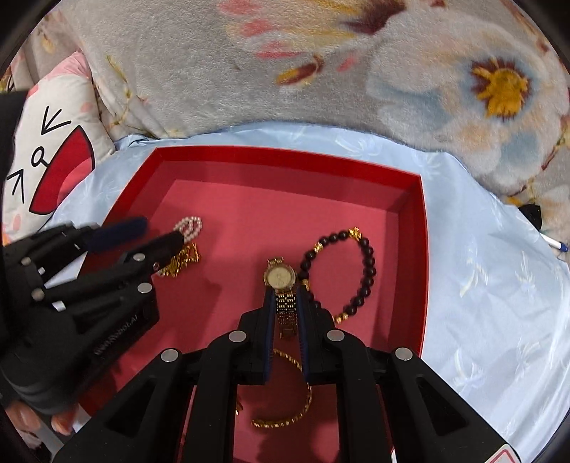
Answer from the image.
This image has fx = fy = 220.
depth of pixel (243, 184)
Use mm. 202 mm
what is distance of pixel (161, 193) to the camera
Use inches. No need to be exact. 8 in
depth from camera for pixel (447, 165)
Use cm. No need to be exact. 18 cm
